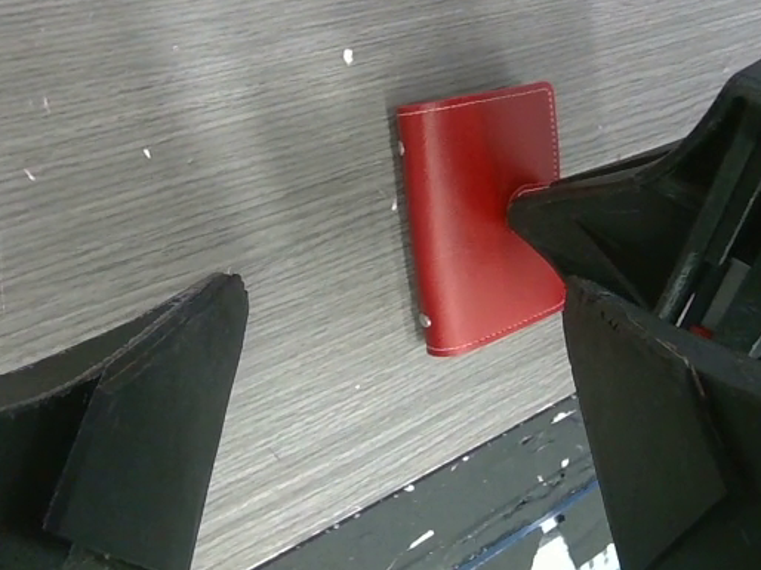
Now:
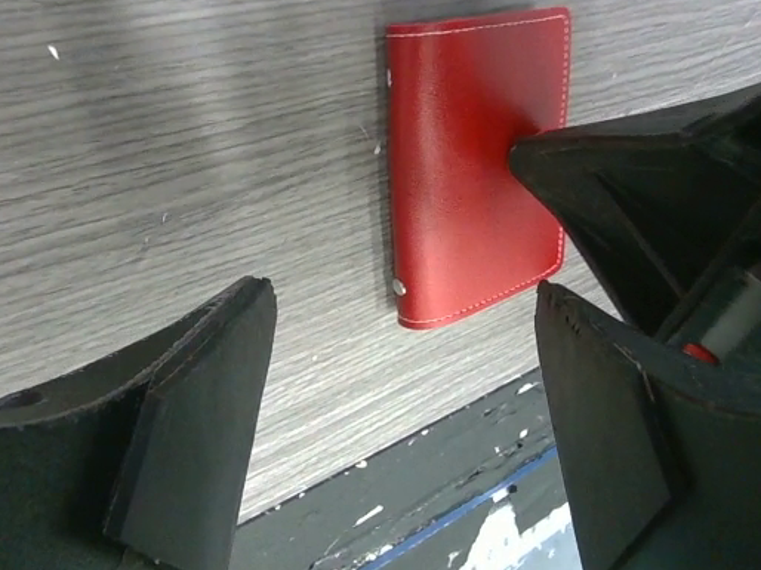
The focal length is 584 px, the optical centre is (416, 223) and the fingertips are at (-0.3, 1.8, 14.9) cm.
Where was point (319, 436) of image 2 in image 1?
[367, 459]
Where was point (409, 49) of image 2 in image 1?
[415, 124]
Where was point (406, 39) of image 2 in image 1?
[411, 116]
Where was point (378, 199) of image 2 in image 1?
[400, 247]
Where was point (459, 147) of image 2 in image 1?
[466, 198]
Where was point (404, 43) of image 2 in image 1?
[411, 120]
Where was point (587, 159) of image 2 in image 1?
[568, 207]
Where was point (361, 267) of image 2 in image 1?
[391, 305]
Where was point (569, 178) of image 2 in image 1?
[556, 226]
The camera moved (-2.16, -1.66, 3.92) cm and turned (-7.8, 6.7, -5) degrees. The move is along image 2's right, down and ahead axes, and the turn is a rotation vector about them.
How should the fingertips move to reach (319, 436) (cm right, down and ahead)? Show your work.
In image 1: (367, 459)
Lens distortion: small
Corrected for the turn = (367, 459) rotated by (7.8, -6.7, 5) degrees = (284, 366)
Shift in y = 366 − 436 = -70 px
Pixels from centre = 366 − 223 = 143 px
Depth = (focal length × move down − pixels from centre × move ahead) ÷ shift = (584 × (-1.66) − 143 × 3.92) ÷ (-70) = (-969.44 − 560.56) ÷ (-70) = -1530 ÷ (-70) = 21.9 cm
Right of the camera = (x − centre x) × depth ÷ focal length = (319 − 416) × 21.9 ÷ 584 = -3.6 cm
Down from the camera = (y − centre y) × depth ÷ focal length = (436 − 223) × 21.9 ÷ 584 = 8.0 cm
Offset = (right, down, depth) − fingertips = (-3.6, 8.0, 21.9) − (-0.3, 1.8, 14.9) = (-3.3, 6.2, 7.0) cm
Between the fingers? no
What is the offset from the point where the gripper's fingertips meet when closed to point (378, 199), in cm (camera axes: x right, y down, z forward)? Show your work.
In image 1: (400, 247)
Lens distortion: small
Corrected for the turn = (400, 247) rotated by (7.8, -6.7, 5) degrees = (332, 163)
Shift in x = 332 − 378 = -46 px
Pixels from centre = 332 − 416 = -84 px
Depth = (focal length × move right − pixels from centre × move ahead) ÷ shift = (584 × (-2.16) − (-84) × 3.92) ÷ (-46) = (-1261.44 − (-329.28)) ÷ (-46) = -932.16 ÷ (-46) = 20.3 cm
Right of the camera = (x − centre x) × depth ÷ focal length = (378 − 416) × 20.3 ÷ 584 = -1.3 cm
Down from the camera = (y − centre y) × depth ÷ focal length = (199 − 223) × 20.3 ÷ 584 = -0.8 cm
Offset = (right, down, depth) − fingertips = (-1.3, -0.8, 20.3) − (-0.3, 1.8, 14.9) = (-1.0, -2.6, 5.4) cm
Between the fingers? no
